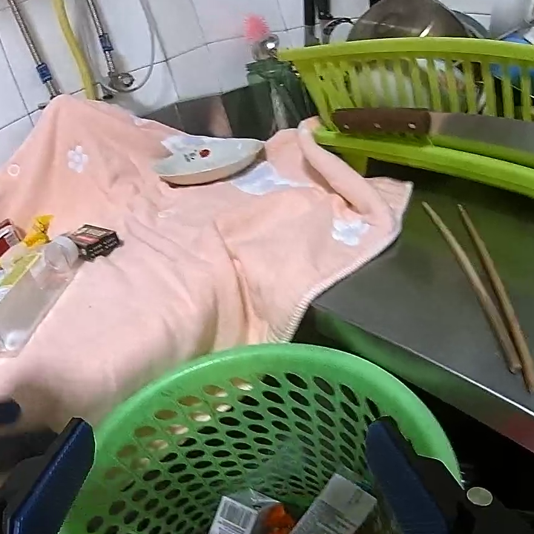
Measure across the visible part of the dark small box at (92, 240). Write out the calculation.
Real span ≈ 4.7 cm
Opposite edges: (77, 250), (111, 230)
Apparent span = sqrt((111 - 77)^2 + (250 - 230)^2) = 39 px
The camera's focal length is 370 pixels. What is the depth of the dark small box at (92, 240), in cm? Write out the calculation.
Depth = focal length * real span / apparent span = 370 * 4.7 / 39 = 44.6 cm
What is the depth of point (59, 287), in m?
0.393
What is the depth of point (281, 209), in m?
0.379
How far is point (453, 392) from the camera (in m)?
0.199
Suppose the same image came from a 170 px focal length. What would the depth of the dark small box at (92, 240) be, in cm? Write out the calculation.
Depth = focal length * real span / apparent span = 170 * 4.7 / 39 = 20.5 cm
